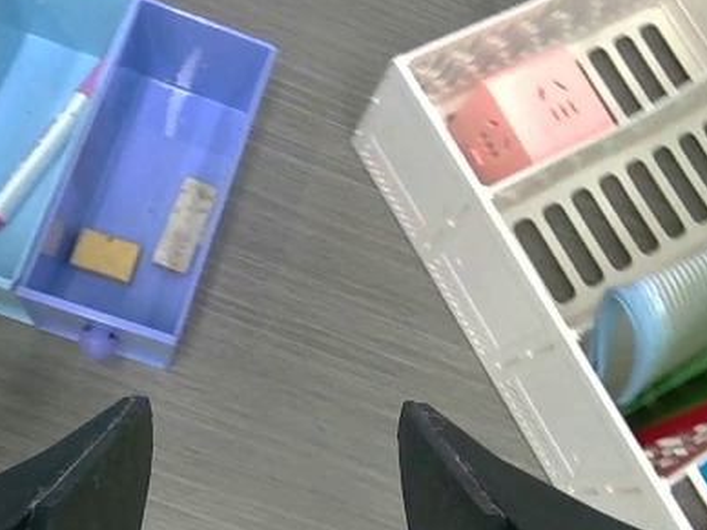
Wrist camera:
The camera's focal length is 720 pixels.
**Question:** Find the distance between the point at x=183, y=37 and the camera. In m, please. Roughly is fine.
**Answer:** 0.38 metres.

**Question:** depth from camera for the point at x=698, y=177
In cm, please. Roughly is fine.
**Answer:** 51 centimetres.

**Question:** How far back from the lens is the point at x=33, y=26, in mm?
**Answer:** 408 millimetres.

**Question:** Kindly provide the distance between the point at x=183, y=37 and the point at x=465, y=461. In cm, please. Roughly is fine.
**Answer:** 33 centimetres.

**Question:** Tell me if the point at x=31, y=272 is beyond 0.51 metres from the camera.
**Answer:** No.

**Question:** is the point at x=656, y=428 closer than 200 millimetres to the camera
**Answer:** No.

